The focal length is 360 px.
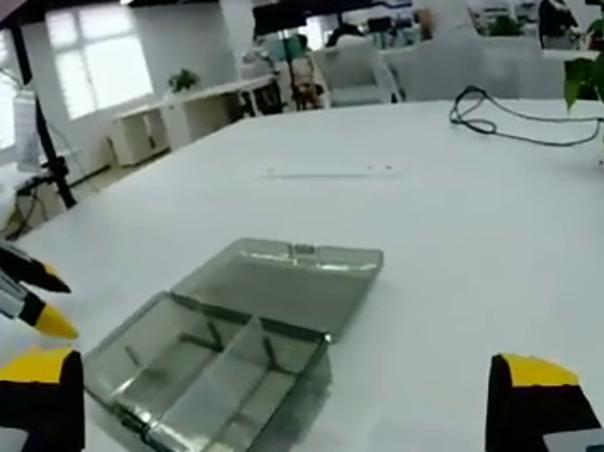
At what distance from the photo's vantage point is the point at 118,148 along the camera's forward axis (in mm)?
4377

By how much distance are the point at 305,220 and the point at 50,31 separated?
535.3 cm

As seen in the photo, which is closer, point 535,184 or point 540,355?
point 540,355

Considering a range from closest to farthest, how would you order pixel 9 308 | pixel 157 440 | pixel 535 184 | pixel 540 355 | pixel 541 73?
pixel 157 440 → pixel 540 355 → pixel 9 308 → pixel 535 184 → pixel 541 73

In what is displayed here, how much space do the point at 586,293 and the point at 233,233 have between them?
1.391 feet

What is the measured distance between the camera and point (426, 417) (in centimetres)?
19.7

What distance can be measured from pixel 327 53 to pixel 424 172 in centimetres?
182.4

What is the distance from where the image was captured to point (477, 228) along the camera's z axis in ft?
1.22

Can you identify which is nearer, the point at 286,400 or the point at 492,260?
the point at 286,400

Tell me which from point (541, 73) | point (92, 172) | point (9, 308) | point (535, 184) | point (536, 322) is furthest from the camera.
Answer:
point (92, 172)

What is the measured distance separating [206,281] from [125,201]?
497mm

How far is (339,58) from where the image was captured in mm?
2054

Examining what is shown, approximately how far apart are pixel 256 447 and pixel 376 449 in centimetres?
7.7

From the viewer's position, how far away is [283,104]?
4.18 metres

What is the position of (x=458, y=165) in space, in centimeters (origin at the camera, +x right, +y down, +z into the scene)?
(25.4, -9.4, 53.8)

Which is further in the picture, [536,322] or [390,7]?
[390,7]

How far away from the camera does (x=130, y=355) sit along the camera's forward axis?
26.4 cm

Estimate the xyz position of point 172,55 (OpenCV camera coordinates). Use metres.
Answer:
(-2.140, -2.816, 5.212)

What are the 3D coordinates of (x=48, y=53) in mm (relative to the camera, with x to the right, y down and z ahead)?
(-3464, -2299, 3597)

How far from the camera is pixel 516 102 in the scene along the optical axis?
844mm

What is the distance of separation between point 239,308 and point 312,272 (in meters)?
0.08

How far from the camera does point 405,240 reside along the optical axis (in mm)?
388

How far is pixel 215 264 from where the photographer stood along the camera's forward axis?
355mm
